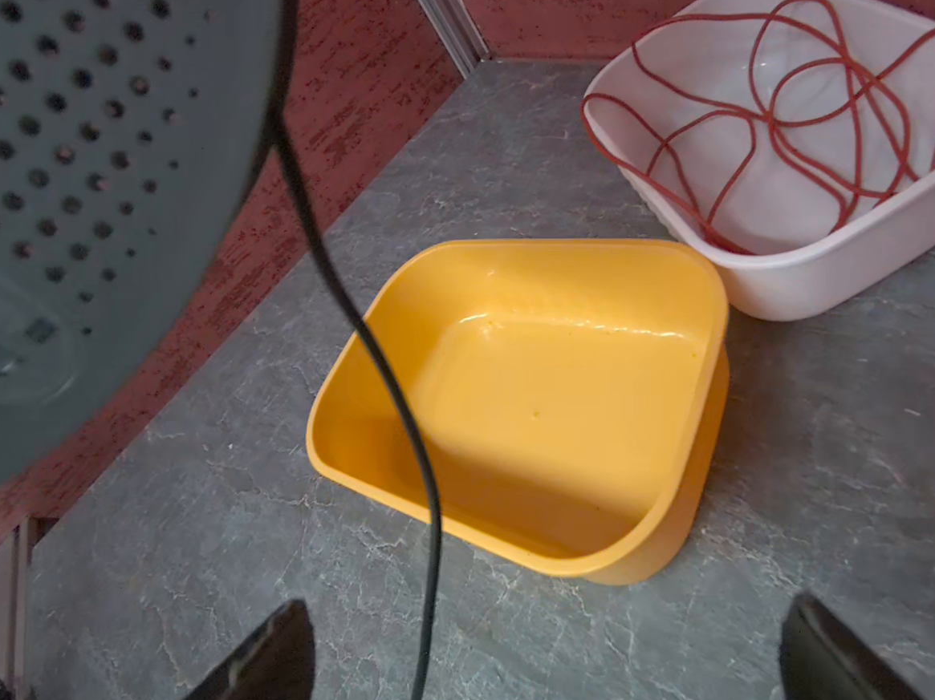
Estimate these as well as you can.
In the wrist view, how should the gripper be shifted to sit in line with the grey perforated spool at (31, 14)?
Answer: left by 8.2cm and up by 9.0cm
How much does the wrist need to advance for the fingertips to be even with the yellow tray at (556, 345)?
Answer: 25.5cm
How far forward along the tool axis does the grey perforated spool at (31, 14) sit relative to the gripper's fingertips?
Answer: 4.0cm
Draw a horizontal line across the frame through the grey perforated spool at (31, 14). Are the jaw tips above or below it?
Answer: below
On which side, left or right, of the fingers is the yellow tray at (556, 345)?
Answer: right
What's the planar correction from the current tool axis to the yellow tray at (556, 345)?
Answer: right by 1.5cm and down by 8.7cm
